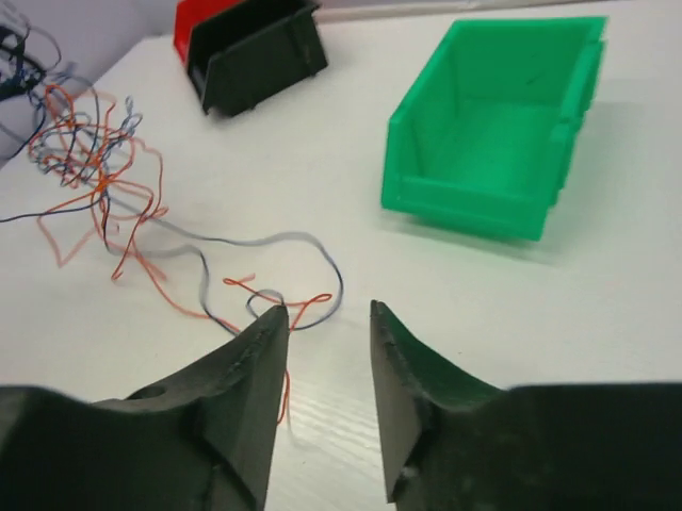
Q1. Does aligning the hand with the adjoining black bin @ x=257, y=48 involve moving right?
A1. no

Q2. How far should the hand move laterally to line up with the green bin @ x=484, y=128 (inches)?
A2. Should be 5.4 inches right.

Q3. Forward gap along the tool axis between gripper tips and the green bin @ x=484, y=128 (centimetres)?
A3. 25.8 centimetres more.

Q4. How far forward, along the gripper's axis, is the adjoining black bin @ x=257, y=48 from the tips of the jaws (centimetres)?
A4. Roughly 41.2 centimetres ahead of the tips.

